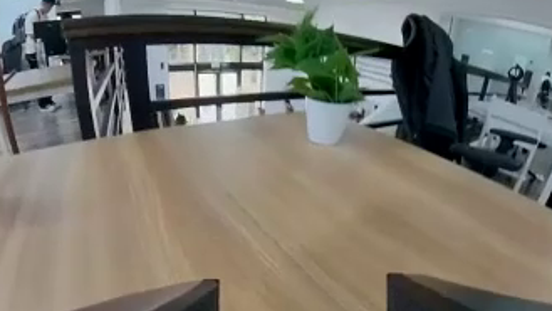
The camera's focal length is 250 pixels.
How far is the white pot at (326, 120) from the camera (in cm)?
55.6
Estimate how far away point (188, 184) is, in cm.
37.1
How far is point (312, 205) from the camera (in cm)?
35.8
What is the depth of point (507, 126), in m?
1.35
